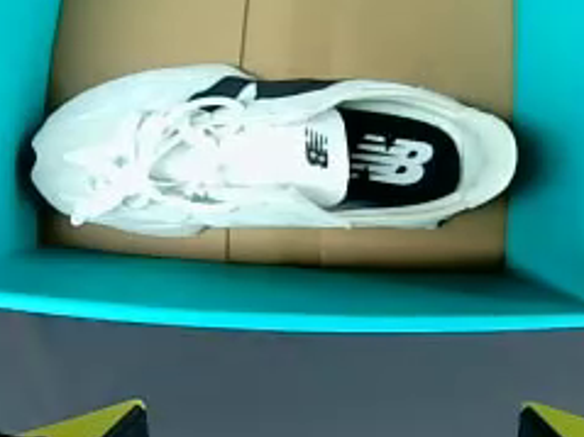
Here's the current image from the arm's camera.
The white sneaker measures 3.1 inches across.
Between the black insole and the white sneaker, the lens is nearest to the white sneaker.
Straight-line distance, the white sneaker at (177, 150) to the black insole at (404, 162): 5.5 inches.
